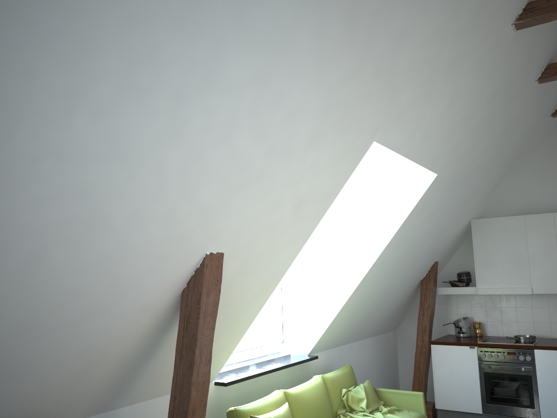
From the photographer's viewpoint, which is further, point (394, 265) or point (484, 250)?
point (484, 250)

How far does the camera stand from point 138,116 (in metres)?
1.91

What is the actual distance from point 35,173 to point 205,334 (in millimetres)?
1389

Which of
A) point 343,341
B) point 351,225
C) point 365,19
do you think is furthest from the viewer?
point 343,341

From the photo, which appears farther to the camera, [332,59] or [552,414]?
[552,414]

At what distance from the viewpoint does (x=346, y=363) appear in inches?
226

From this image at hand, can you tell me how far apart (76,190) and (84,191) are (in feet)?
0.11

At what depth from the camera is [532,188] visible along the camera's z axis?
632cm

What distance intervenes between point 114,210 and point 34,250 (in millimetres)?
340

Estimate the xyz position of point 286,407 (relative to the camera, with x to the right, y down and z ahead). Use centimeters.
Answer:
(6, 147, 376)

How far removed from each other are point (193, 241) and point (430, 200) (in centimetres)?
289

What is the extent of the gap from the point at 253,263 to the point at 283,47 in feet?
4.71

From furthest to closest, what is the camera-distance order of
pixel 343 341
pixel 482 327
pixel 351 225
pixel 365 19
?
pixel 482 327, pixel 343 341, pixel 351 225, pixel 365 19

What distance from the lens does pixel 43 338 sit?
2.28 meters

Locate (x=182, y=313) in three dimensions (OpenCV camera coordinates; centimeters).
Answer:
(-53, 58, 281)

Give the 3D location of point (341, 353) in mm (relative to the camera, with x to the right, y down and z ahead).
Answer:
(695, 1607, 5649)

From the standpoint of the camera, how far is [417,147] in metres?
3.85

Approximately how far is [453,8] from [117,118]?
217 centimetres

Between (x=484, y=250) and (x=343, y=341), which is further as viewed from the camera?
(x=484, y=250)

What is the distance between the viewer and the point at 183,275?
2.74m

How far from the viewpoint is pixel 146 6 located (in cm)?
167

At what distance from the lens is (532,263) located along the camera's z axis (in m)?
5.83

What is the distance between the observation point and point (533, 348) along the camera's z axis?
5489mm
